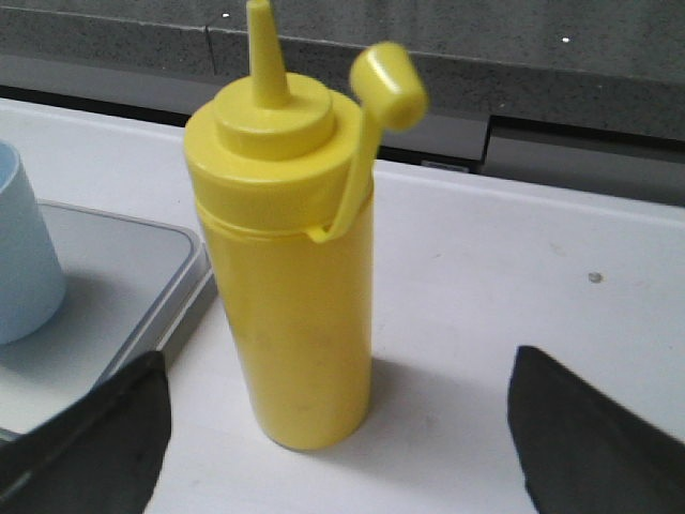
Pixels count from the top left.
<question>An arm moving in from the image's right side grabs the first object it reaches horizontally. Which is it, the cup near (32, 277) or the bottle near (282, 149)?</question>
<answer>The bottle</answer>
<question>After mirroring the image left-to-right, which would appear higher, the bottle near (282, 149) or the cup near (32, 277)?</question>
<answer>The bottle</answer>
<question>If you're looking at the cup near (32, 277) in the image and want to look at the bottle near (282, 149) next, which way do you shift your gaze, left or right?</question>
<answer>Right</answer>
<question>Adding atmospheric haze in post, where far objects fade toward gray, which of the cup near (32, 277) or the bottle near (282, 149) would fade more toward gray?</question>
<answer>The cup</answer>
